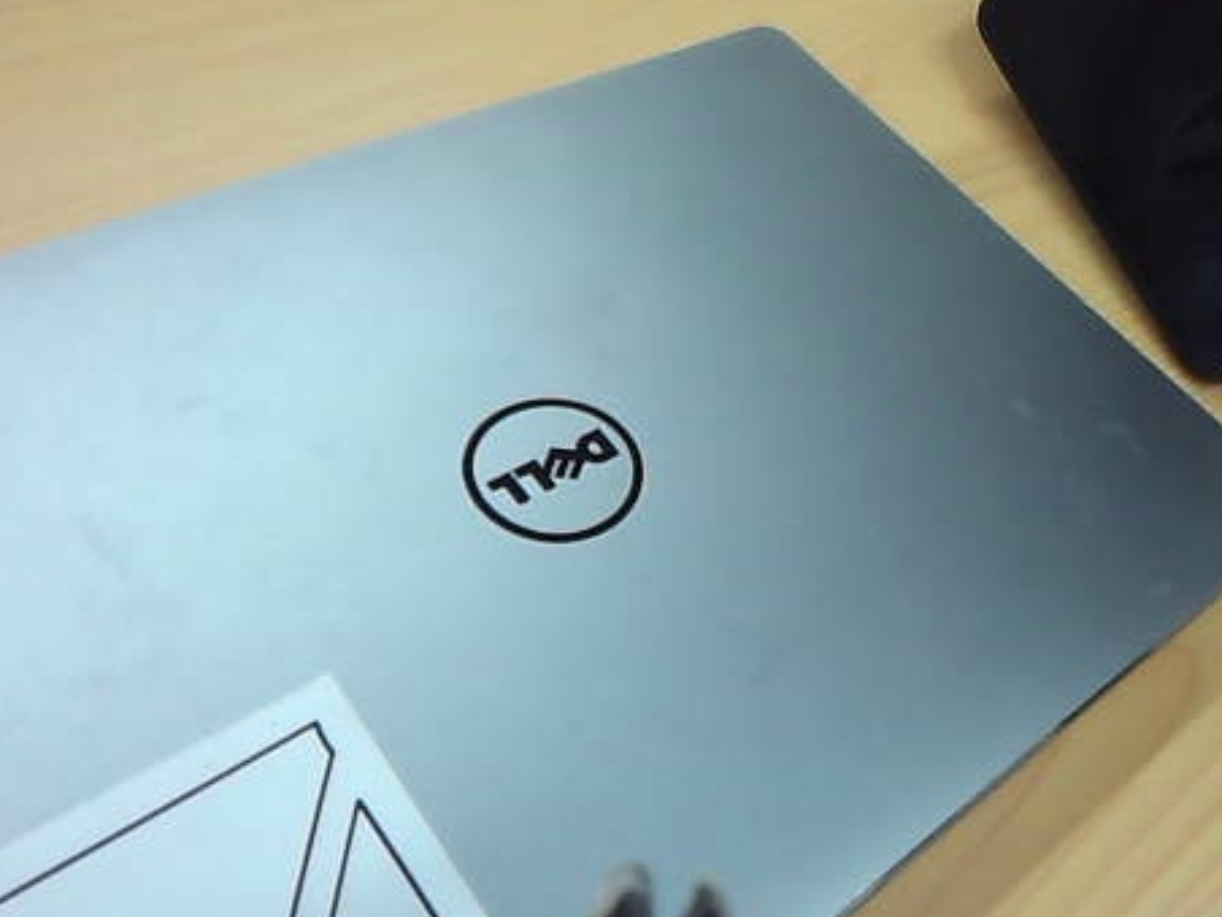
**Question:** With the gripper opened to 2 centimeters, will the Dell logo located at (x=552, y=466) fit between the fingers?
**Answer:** nope

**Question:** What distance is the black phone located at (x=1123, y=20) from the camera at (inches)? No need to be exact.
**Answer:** I'd estimate 16 inches.

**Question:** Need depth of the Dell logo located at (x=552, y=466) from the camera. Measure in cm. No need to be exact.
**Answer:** Maybe 28 centimeters.

